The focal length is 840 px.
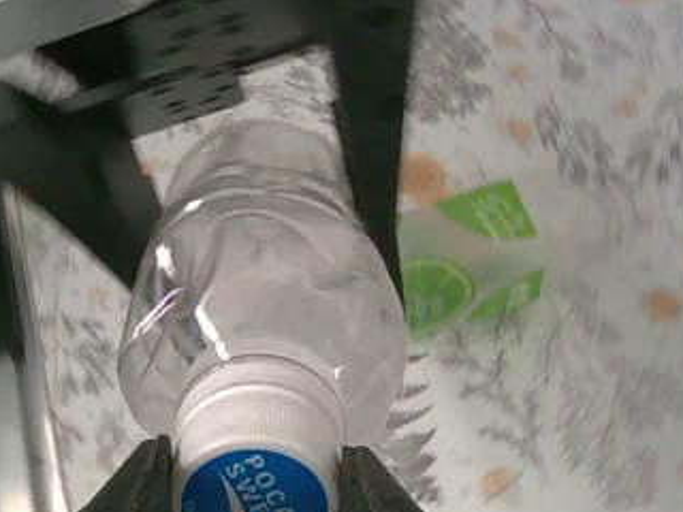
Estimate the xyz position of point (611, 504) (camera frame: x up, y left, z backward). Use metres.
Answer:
(-0.121, -0.131, -0.407)

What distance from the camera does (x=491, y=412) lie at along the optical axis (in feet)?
1.44

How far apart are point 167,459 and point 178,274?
0.177ft

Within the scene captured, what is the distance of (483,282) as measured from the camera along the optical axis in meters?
0.42

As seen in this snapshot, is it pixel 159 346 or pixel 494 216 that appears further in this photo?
pixel 494 216

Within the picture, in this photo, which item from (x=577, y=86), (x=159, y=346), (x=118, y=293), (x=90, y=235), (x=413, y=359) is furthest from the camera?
(x=577, y=86)

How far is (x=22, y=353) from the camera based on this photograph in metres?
0.49

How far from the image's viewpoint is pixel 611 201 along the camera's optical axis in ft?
1.63

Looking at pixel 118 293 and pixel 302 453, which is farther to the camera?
pixel 118 293

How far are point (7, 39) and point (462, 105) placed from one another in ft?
1.45

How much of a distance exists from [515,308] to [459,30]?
209 mm

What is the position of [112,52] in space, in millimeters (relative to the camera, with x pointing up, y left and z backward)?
(50, 57, -209)

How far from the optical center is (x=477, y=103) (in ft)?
1.79

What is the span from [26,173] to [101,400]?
297 millimetres

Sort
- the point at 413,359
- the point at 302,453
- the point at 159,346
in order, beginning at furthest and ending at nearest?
the point at 413,359 > the point at 159,346 > the point at 302,453

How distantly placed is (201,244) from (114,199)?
0.136 ft

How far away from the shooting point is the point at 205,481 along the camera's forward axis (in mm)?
128

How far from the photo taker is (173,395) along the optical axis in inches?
6.94

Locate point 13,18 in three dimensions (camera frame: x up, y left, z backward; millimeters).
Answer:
(36, 49, -126)

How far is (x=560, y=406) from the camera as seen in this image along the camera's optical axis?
43.6 cm

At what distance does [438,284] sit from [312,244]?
24.2 cm

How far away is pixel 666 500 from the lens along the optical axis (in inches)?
15.97

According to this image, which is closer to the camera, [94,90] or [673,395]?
[94,90]
